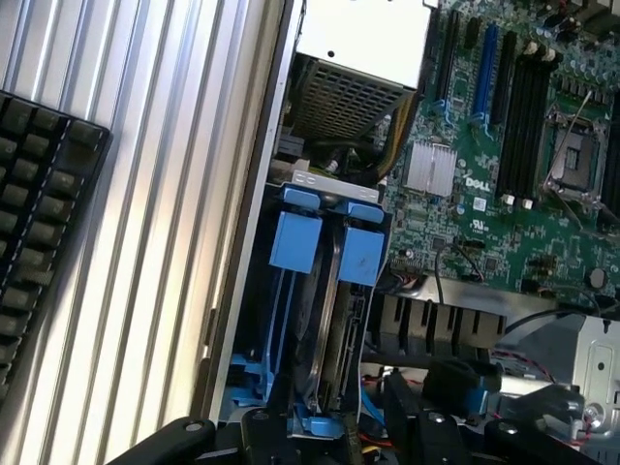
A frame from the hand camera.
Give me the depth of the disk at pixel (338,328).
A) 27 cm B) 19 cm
B
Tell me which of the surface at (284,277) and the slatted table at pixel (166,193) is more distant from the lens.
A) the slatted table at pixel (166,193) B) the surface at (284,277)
A
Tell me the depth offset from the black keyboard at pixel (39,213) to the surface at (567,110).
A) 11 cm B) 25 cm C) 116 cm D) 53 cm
A
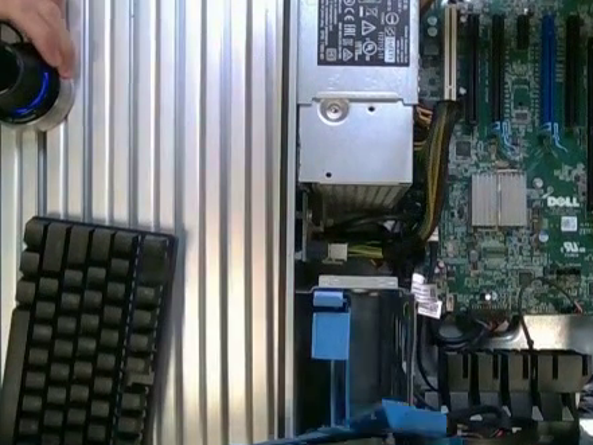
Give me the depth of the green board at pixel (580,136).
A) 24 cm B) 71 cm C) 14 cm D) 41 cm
D
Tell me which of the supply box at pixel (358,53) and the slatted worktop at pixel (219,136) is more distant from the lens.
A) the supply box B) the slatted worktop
B
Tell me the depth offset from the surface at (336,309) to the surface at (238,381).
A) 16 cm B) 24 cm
A
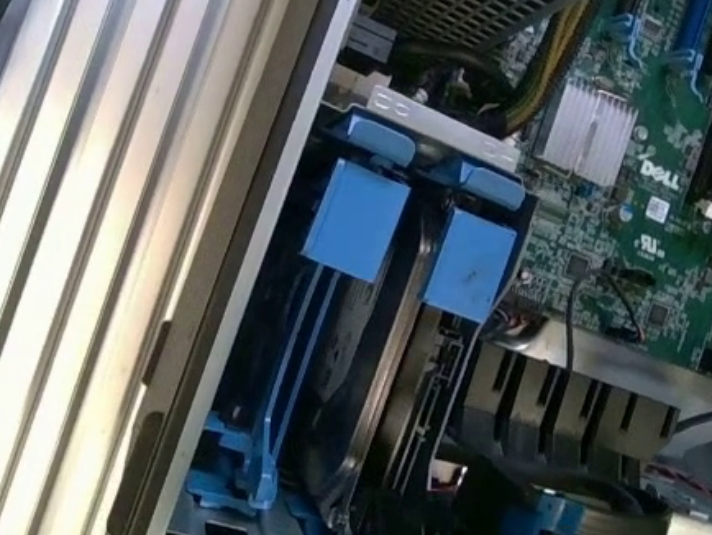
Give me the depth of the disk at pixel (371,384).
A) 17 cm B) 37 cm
A
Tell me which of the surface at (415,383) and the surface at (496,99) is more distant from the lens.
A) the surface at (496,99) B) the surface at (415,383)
A
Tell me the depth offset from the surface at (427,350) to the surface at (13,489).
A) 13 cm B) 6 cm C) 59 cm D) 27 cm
A
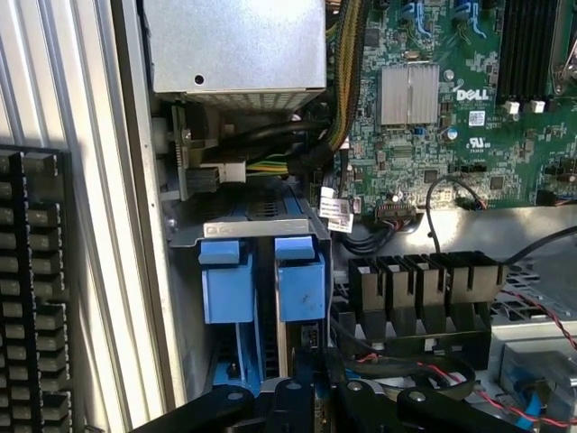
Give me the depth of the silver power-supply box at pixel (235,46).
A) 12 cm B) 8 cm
A
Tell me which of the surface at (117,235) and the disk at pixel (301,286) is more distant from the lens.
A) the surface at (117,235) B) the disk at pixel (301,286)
A
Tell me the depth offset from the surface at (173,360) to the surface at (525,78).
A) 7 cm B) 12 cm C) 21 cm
B
